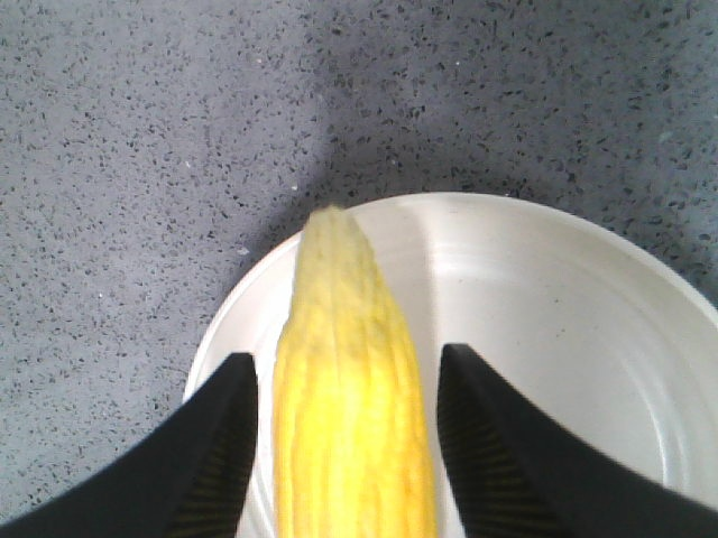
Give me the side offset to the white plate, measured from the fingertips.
right 77 millimeters
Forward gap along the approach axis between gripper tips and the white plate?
approximately 46 millimeters
